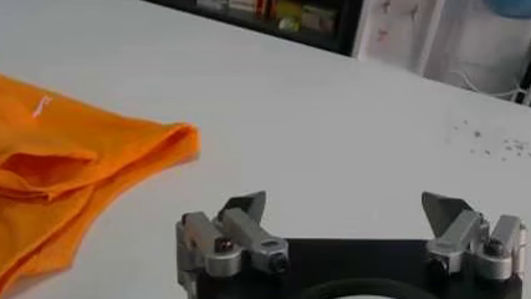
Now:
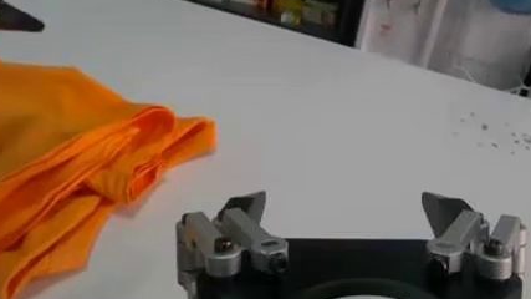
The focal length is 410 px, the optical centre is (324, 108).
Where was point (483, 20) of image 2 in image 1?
[479, 24]
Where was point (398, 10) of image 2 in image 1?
[395, 16]
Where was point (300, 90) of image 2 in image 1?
[298, 100]
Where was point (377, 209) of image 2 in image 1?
[373, 217]
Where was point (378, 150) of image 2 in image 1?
[374, 158]
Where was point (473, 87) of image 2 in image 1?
[467, 95]
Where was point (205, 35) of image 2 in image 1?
[206, 47]
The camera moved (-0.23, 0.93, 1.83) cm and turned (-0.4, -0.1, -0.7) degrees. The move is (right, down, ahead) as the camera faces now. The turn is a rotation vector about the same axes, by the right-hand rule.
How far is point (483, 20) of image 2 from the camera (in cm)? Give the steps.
In image 1: (479, 24)
Lens distortion: small
Corrected for the turn = (479, 24) rotated by (0.4, 0.1, 0.7) degrees = (481, 23)
Shift in y = 23 − 20 = 3 px, too small to triangulate
Estimated depth ≈ 182.1 cm
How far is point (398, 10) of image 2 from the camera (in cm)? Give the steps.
In image 1: (395, 16)
Lens distortion: small
Corrected for the turn = (395, 16) rotated by (0.4, 0.1, 0.7) degrees = (397, 14)
Shift in y = 14 − 10 = 4 px, too small to triangulate
Estimated depth ≈ 157.8 cm
